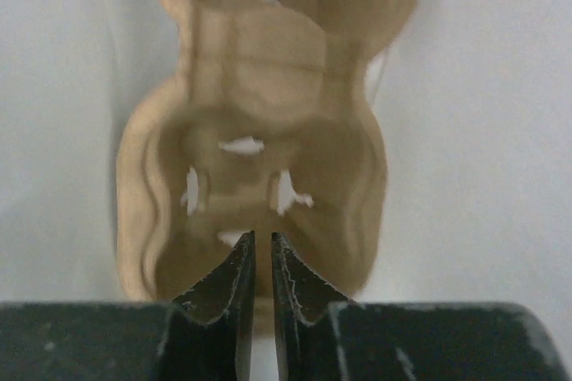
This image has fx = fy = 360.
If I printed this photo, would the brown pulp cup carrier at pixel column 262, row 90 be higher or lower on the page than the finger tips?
higher
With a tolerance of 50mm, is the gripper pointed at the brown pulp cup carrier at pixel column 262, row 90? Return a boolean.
true
